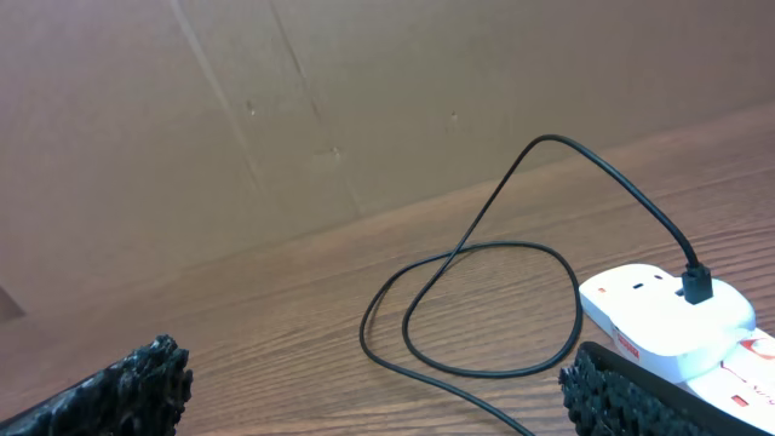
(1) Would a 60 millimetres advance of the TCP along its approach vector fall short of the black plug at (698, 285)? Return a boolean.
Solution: True
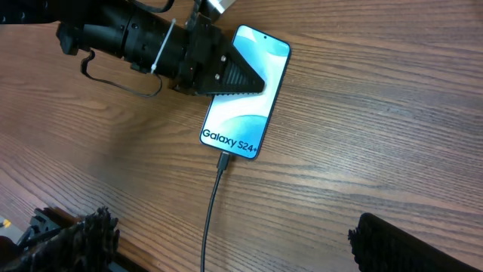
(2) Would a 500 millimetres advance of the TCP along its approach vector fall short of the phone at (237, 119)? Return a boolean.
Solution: False
